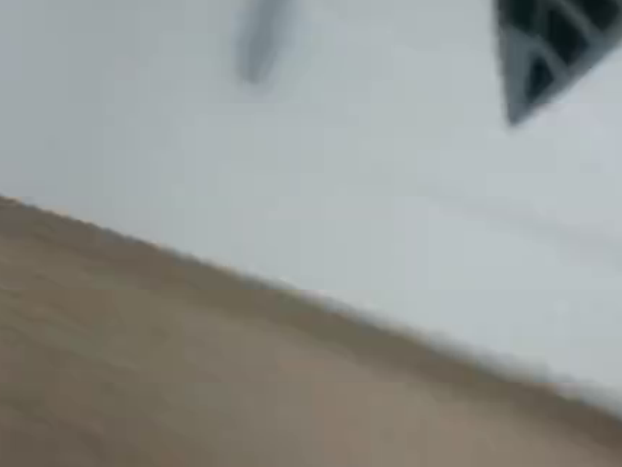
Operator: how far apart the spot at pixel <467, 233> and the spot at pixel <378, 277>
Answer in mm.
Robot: 43 millimetres
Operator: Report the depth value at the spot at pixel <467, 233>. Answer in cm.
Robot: 28.6 centimetres
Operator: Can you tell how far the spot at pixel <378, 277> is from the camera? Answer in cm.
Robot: 28.4 centimetres
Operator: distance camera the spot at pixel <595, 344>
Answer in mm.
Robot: 280 millimetres
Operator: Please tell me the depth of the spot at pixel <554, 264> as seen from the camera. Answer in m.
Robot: 0.284 metres
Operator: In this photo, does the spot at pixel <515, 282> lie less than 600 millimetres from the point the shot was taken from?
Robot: yes
